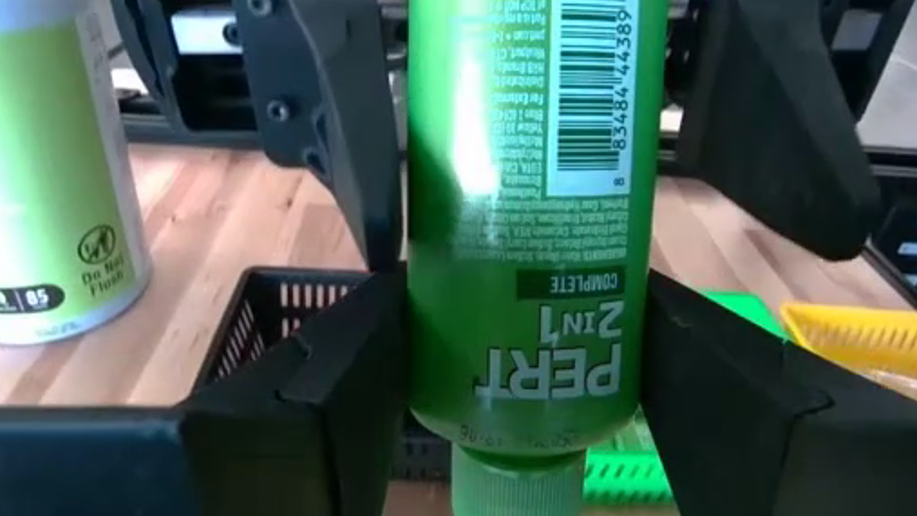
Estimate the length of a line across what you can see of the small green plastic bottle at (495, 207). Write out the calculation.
Physical size ~ 3.6 cm
Opposite edges: (409, 206), (651, 210)
Size in pixels = sqrt((651 - 409)**2 + (210 - 206)**2) = 242 px
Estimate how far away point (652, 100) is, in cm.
8.3
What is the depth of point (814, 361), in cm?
6.9
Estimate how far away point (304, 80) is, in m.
0.14
